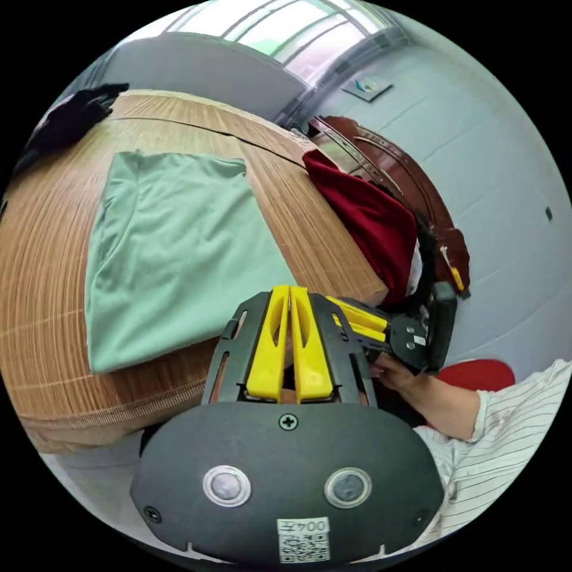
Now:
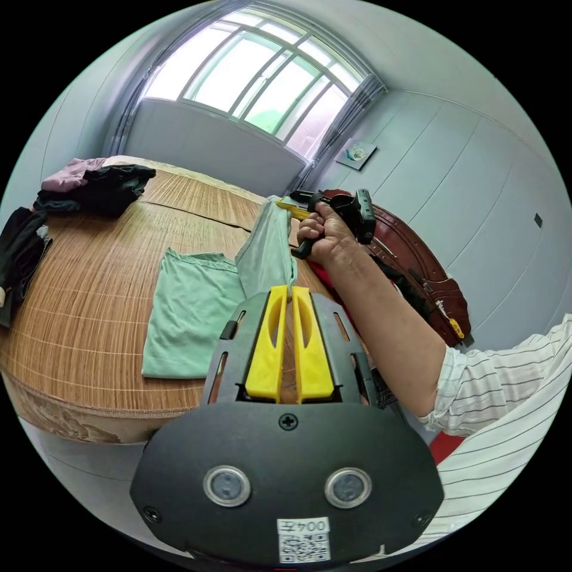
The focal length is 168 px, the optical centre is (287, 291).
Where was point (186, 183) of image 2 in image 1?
[165, 100]
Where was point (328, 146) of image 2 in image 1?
[335, 74]
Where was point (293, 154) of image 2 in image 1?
[293, 76]
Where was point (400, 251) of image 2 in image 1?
[408, 190]
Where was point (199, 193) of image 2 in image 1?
[181, 107]
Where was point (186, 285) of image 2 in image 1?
[159, 189]
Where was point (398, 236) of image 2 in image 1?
[406, 173]
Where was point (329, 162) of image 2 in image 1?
[335, 89]
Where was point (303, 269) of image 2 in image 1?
[305, 186]
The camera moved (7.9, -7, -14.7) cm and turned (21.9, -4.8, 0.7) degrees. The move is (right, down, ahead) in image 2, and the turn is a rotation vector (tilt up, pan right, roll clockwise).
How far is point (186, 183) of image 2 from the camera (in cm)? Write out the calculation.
Match in image 1: (165, 100)
Lens distortion: too large to triangulate
Depth by eye ≈ 102.8 cm
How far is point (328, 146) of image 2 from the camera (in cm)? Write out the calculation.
Match in image 1: (335, 74)
Lens distortion: too large to triangulate
Depth by eye ≈ 222.0 cm
